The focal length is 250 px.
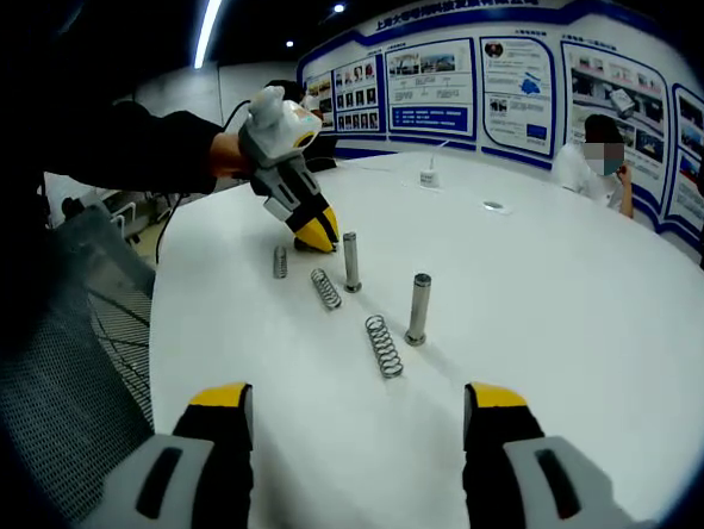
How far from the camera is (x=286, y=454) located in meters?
0.111

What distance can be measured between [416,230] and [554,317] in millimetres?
224

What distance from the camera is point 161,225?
10.306 feet

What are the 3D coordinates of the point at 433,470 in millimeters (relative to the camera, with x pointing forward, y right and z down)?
(98, 43, 112)

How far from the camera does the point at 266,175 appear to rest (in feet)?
0.824

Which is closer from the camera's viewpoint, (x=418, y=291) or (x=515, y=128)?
(x=418, y=291)

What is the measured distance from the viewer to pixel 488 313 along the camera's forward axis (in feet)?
0.653

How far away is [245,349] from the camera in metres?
0.183

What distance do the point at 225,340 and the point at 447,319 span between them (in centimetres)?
19.2

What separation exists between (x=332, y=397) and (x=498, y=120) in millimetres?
2344

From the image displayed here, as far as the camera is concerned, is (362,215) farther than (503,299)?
Yes

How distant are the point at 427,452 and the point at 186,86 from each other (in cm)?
488.1

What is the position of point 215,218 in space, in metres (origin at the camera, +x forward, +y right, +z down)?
(0.475, -0.293, -0.099)

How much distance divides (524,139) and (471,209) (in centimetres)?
183.8

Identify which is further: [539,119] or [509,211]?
[539,119]

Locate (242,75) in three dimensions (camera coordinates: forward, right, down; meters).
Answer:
(3.199, -1.964, -3.343)

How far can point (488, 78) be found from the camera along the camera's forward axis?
1.461m

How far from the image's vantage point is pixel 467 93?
1717 millimetres

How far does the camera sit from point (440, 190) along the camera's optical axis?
54.1cm

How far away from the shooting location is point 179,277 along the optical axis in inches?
11.21

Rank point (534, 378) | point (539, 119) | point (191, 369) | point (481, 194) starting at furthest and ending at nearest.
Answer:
point (539, 119)
point (481, 194)
point (191, 369)
point (534, 378)

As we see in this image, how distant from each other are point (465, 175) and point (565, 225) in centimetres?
38.4

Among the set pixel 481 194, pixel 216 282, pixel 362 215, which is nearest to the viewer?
pixel 216 282
